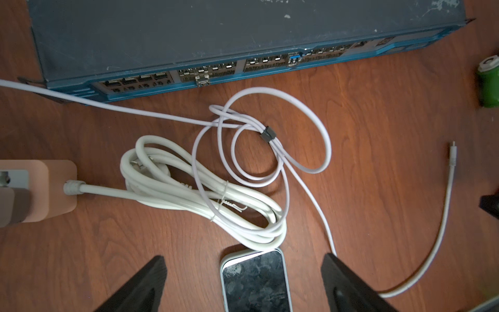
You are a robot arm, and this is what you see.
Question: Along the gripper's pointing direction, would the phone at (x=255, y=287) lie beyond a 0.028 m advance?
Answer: Yes.

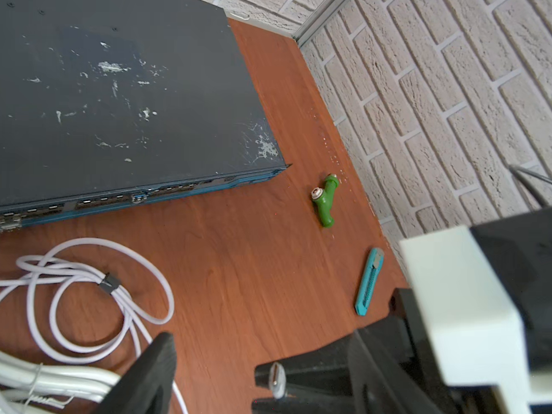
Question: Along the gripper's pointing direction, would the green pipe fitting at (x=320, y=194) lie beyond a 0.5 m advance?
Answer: No.

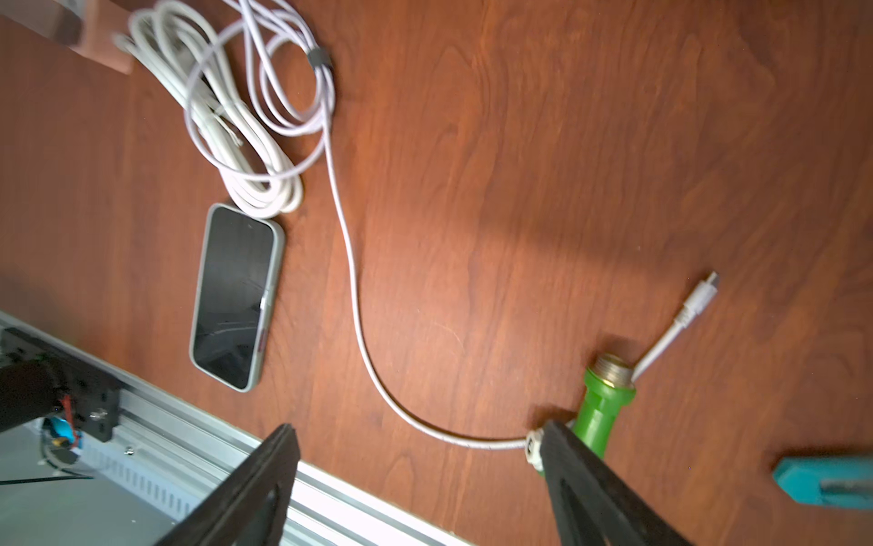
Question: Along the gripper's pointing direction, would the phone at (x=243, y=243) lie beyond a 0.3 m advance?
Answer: No.

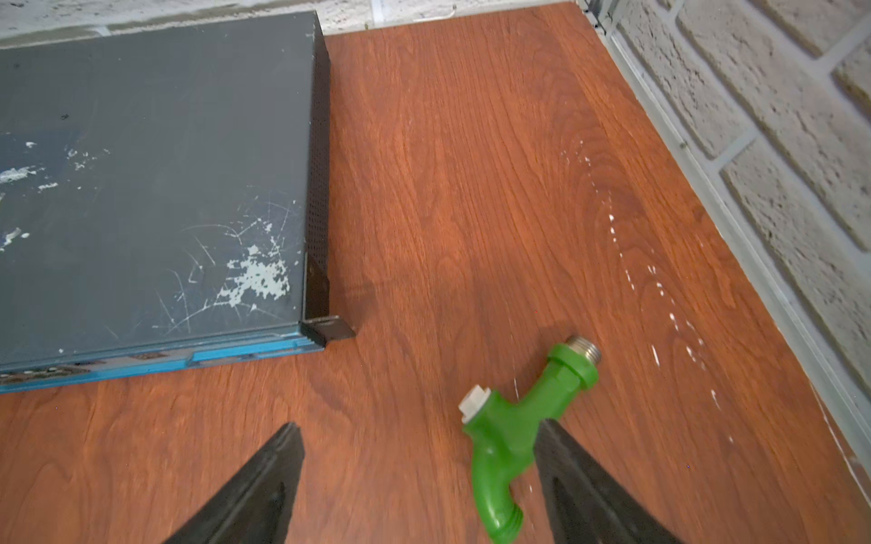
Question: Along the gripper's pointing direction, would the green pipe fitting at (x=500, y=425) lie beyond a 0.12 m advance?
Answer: No.

